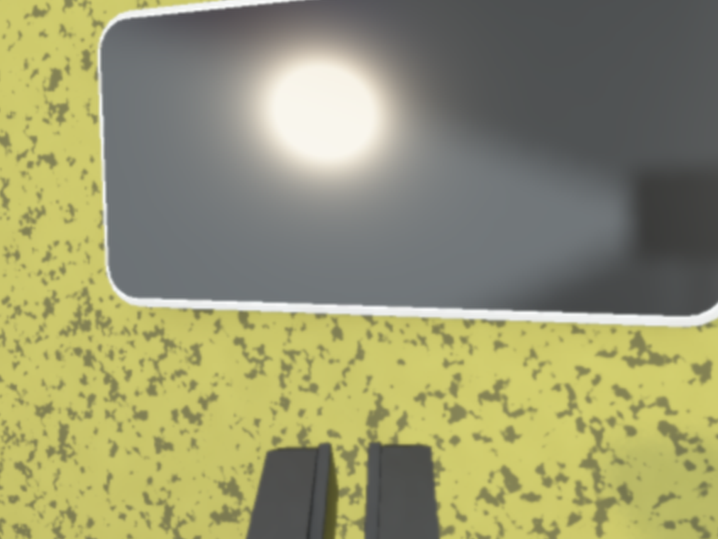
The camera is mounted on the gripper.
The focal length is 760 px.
The distance between the camera and the phone seen at (x=437, y=146) comes out to 15.6 cm.
The distance between the camera and the point at (x=461, y=290) comes out to 15.6 cm.
The distance between the camera and the point at (x=481, y=88) comes out to 15.2 cm.
The distance between the camera and the point at (x=132, y=260) comes out to 18.9 cm.
The distance between the camera and the point at (x=366, y=68) comes out to 16.1 cm.
The distance between the camera and the point at (x=215, y=180) comes out to 17.8 cm.
